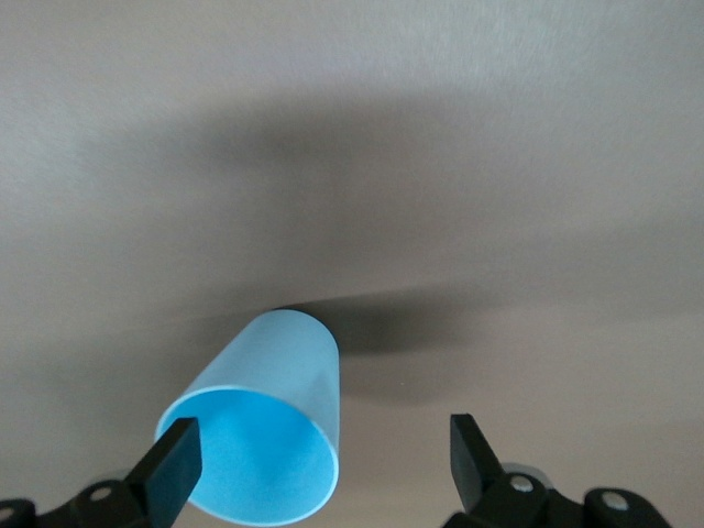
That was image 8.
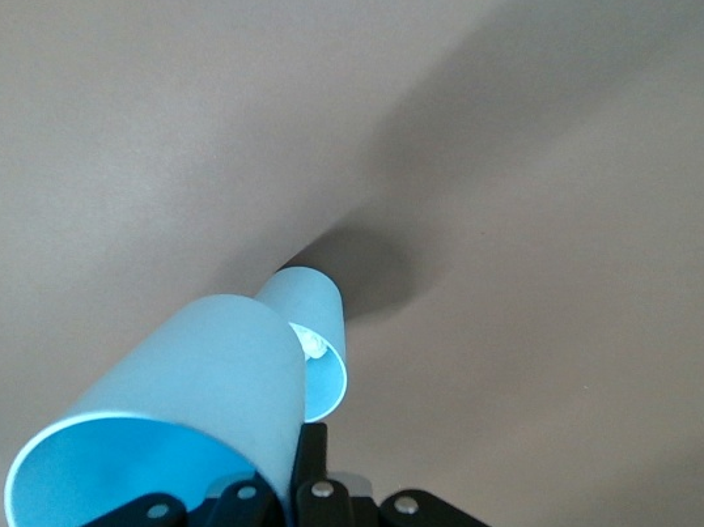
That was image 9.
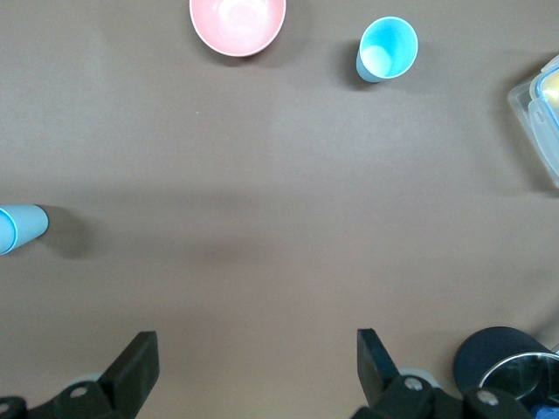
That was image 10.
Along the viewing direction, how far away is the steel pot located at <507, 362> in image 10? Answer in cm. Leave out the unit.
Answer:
53.0
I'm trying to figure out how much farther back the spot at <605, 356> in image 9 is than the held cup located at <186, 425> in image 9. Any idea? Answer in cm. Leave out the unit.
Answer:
23.4
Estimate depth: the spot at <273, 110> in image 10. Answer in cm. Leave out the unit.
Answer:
53.6
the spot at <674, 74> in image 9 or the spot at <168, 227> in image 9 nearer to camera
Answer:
spot at <674, 74> in image 9
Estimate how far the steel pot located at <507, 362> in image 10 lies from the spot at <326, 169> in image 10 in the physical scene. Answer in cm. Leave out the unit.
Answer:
42.0
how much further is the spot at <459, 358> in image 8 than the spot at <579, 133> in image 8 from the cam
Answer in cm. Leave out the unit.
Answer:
5.2
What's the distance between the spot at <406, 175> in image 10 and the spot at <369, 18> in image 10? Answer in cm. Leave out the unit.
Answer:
24.7
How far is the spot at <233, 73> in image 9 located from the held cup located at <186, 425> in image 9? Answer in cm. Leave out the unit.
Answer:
22.3
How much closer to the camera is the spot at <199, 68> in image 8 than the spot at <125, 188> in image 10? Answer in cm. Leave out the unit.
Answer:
37.4
